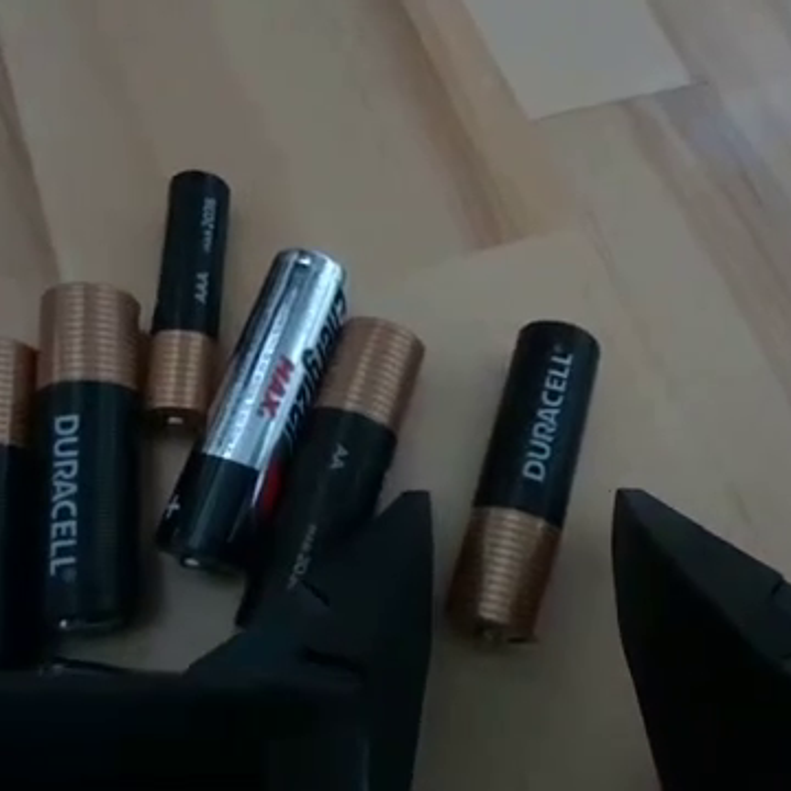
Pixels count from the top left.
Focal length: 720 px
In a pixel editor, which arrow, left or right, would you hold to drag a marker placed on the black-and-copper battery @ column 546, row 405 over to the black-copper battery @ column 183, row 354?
left
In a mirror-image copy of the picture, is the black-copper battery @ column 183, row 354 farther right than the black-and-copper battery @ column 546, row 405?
yes
